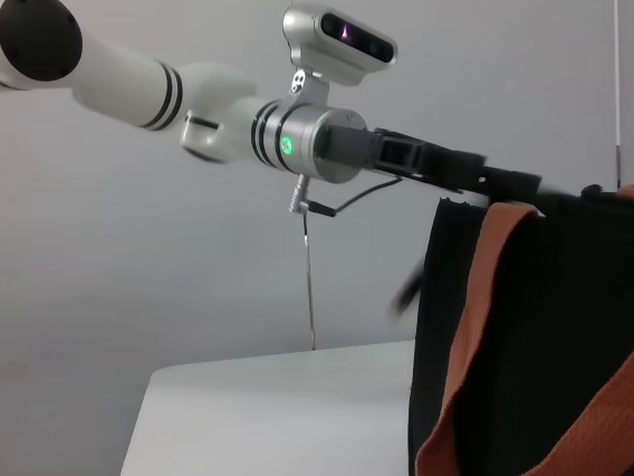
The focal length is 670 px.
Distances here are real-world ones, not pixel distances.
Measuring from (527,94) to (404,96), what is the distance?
168 millimetres

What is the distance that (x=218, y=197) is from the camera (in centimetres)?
84.9

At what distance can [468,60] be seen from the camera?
880mm

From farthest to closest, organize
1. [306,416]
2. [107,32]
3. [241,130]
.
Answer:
[107,32] > [306,416] > [241,130]

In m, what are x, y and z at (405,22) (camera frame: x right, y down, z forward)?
(0.112, -0.273, 0.861)

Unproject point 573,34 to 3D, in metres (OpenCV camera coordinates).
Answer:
(0.338, -0.269, 0.898)

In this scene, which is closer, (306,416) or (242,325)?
(306,416)

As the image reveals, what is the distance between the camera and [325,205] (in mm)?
872

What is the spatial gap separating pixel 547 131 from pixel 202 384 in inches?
21.90

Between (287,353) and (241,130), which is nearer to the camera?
(241,130)

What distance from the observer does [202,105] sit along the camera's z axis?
53.6 centimetres

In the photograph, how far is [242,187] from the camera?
0.852m

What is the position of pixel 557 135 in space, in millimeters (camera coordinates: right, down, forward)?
(324, -138, 914)

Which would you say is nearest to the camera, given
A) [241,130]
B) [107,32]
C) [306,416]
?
[241,130]

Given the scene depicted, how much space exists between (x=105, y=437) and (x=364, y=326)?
0.359m

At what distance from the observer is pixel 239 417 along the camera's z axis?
698mm

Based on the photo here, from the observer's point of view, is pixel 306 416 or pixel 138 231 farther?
pixel 138 231

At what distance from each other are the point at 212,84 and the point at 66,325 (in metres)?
0.442

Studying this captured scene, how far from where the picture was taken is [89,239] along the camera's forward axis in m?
0.831

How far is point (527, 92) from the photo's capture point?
0.899m

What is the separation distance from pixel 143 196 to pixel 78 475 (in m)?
0.364

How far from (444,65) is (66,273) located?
542 mm

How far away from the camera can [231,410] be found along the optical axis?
2.348 ft
